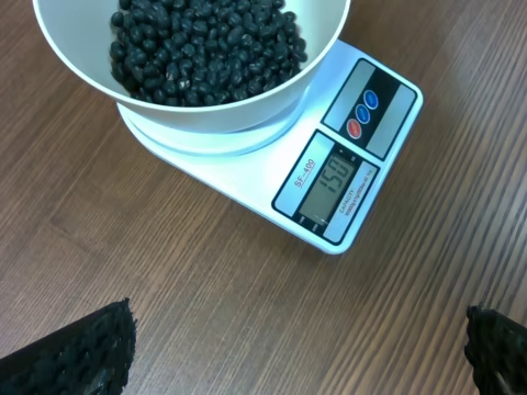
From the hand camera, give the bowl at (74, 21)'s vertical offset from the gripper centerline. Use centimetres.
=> up: 7.5
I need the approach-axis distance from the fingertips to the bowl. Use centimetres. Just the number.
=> 14.8
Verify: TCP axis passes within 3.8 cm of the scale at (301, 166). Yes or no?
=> Yes
